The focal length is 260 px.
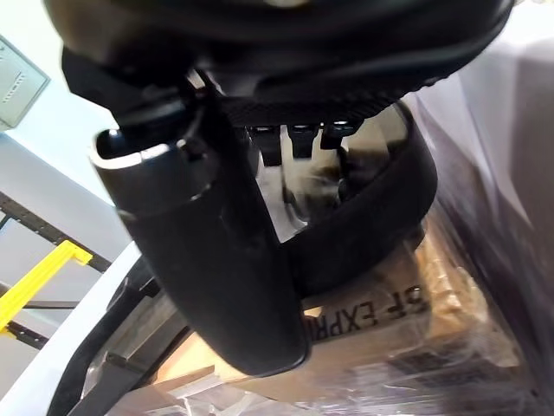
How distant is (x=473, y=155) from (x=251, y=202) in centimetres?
14.8

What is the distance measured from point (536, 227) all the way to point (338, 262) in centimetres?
11.2

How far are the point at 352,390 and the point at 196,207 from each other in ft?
0.435

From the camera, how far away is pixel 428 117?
7.16 inches

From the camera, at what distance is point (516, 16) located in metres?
0.096

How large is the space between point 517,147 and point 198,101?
0.145 m

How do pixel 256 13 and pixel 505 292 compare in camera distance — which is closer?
pixel 256 13

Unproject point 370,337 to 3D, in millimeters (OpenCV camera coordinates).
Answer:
(42, 54, 116)

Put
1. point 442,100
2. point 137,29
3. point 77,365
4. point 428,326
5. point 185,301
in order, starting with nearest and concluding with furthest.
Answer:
point 137,29
point 185,301
point 428,326
point 442,100
point 77,365

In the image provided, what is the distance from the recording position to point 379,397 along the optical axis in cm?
14.5

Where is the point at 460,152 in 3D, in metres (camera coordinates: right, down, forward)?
(0.114, -0.039, 0.161)

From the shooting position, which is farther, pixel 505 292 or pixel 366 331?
pixel 505 292

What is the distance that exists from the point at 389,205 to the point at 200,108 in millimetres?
87

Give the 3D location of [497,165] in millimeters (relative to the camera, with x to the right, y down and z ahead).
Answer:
(116, -26, 136)

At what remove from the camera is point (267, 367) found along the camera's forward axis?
94 mm

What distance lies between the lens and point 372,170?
0.131 m

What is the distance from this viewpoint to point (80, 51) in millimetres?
46

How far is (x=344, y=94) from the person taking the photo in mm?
56

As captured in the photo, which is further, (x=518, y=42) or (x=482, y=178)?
(x=482, y=178)

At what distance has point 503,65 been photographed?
109 mm

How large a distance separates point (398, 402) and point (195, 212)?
17.8 cm

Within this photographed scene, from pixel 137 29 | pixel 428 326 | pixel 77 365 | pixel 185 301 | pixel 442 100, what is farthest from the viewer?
pixel 77 365

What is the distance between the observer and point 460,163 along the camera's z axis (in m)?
0.163
